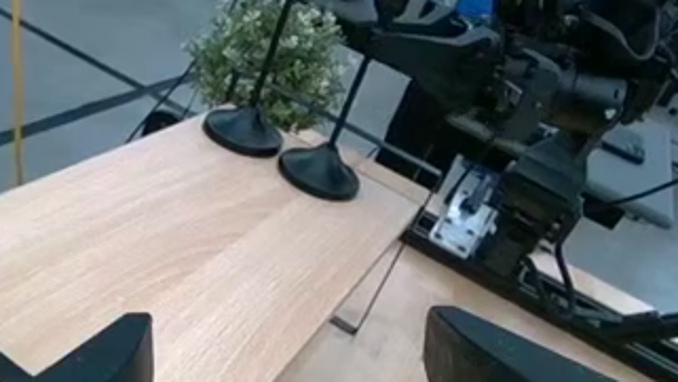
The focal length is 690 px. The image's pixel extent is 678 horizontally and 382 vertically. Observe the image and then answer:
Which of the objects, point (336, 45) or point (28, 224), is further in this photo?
point (336, 45)

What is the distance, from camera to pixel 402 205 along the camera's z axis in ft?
1.89

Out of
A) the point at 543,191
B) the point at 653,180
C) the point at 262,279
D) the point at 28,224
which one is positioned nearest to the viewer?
the point at 28,224

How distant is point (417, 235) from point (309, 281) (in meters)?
0.42

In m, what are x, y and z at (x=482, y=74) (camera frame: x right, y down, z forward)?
(0.096, -0.080, 0.502)

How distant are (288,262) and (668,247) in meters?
3.48

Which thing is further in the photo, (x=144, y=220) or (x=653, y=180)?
(x=653, y=180)

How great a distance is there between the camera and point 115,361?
0.265 ft

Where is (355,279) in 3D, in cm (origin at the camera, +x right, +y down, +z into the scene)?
(0.9, 5.8, 45.4)

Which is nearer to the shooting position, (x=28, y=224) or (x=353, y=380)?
(x=28, y=224)

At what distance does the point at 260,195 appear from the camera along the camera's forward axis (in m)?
0.50

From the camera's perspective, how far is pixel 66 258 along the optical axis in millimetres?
353

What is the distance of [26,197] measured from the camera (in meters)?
0.38

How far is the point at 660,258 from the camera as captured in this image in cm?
336.7

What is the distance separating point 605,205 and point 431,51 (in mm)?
644

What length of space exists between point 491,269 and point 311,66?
314 millimetres

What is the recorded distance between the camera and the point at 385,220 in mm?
541

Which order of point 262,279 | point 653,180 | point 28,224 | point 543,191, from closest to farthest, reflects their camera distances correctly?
point 28,224 → point 262,279 → point 543,191 → point 653,180

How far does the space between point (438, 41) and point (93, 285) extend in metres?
0.29

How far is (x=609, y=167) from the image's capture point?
116.9cm

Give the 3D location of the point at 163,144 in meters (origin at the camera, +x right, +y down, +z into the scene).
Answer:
(-0.133, -0.035, 0.505)

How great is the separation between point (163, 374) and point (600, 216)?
36.19 inches

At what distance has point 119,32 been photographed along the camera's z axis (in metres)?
3.53
